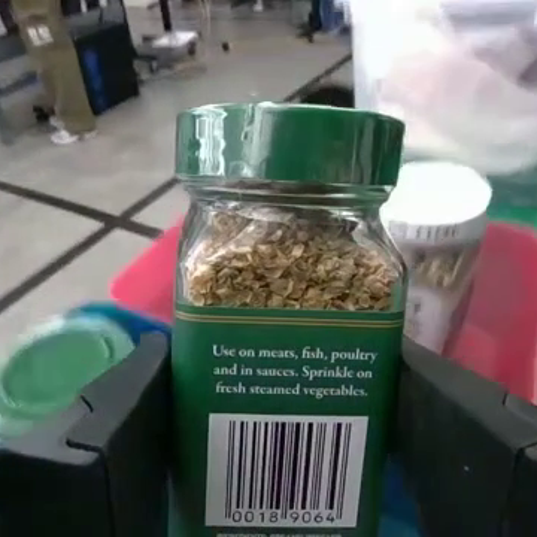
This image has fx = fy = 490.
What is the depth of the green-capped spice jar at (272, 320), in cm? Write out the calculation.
True span ≈ 3.9 cm
Edges: (174, 318), (401, 323)
Span in the image = √((401 - 174)² + (323 - 318)²) = 227 px
Depth = focal length × true span / span in the image = 490 × 3.9 / 227 = 8.4 cm
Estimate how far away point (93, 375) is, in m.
0.133
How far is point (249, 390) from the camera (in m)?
0.081
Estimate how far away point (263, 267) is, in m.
0.079
